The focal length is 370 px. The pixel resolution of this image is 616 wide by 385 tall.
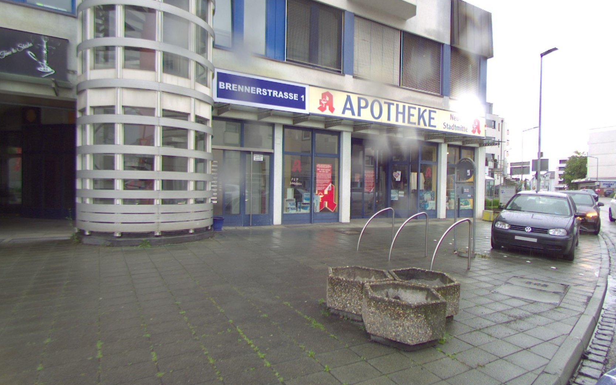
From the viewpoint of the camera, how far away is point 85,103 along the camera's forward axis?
767 cm

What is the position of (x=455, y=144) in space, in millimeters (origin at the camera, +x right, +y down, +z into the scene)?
(6322, -1969, 15507)

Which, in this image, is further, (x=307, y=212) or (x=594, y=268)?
(x=307, y=212)

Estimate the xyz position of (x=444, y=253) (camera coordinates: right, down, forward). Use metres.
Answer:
(2.88, 1.24, 7.67)

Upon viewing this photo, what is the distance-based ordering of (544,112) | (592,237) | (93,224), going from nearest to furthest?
(93,224)
(592,237)
(544,112)

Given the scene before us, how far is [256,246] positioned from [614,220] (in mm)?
18130

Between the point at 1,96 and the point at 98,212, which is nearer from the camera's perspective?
the point at 98,212

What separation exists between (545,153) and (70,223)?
66.3ft

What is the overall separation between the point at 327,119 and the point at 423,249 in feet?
18.8

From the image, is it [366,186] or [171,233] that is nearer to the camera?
[171,233]

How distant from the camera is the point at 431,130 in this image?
13.9 m

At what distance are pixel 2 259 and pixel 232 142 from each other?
705cm

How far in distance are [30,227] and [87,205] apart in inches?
154

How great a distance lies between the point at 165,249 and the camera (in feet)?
23.8

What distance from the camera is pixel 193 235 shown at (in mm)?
8022

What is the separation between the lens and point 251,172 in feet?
35.4

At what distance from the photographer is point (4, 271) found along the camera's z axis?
17.8 feet

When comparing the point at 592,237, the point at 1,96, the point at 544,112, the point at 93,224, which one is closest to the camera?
the point at 93,224

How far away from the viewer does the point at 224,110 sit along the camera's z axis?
9.88 metres

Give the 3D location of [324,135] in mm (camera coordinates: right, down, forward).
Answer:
(577, -1884, 12666)

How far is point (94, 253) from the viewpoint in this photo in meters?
6.64

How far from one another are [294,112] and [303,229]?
3.51 metres

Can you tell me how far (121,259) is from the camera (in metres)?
6.30
